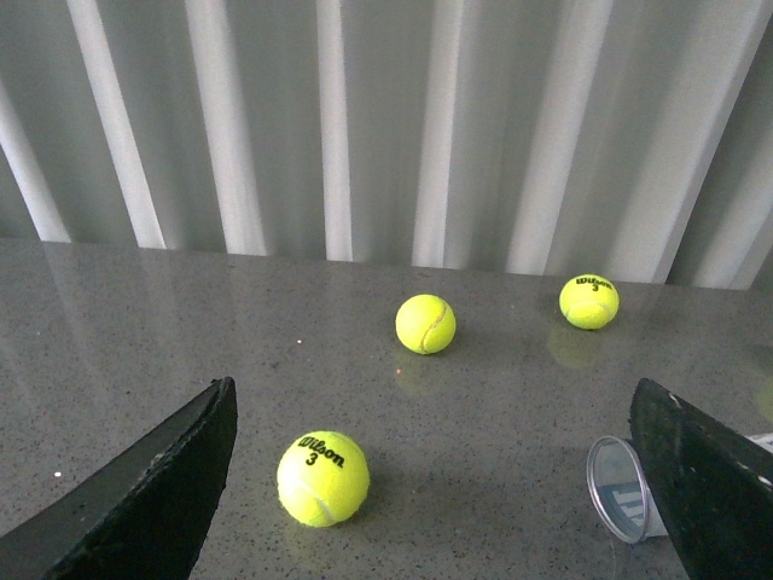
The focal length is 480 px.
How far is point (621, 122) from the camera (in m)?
0.61
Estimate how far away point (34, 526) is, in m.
0.06
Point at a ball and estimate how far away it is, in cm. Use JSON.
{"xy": [323, 476], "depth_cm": 33.6}
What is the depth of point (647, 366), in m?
0.55
